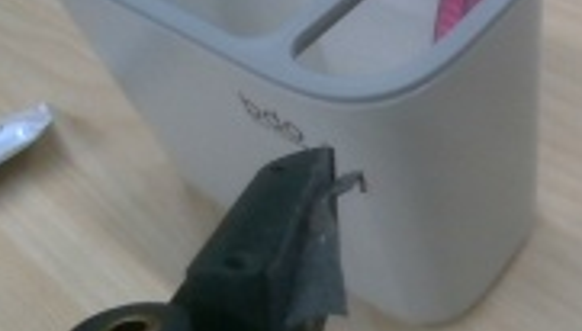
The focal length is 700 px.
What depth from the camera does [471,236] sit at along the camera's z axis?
0.193 m

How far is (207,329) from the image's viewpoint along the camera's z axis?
0.073 metres

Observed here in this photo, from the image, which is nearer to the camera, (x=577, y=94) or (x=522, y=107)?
(x=522, y=107)

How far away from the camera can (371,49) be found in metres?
0.187

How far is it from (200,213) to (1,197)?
0.293 feet

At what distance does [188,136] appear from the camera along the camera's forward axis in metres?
0.239

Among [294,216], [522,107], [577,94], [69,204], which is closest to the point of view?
[294,216]

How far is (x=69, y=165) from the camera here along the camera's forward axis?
0.320 metres

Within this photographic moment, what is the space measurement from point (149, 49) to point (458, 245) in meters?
0.099

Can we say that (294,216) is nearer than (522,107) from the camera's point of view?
Yes

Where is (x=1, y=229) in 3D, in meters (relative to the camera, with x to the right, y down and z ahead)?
(-0.110, 0.025, 0.305)

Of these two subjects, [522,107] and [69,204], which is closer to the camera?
[522,107]

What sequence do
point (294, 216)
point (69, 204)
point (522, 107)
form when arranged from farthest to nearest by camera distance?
point (69, 204), point (522, 107), point (294, 216)

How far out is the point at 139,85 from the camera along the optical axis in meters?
0.234

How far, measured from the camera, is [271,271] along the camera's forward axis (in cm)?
7.2

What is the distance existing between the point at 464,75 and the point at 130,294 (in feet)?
0.543

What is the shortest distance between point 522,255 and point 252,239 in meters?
0.177

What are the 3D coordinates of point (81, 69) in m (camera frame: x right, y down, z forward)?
(-0.096, -0.046, 0.361)

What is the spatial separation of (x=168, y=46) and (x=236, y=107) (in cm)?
2.2

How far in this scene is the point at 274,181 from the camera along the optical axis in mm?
92

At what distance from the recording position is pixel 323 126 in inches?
6.05

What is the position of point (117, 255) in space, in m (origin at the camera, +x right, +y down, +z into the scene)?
(-0.062, 0.033, 0.280)

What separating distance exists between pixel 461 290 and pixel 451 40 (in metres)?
0.095
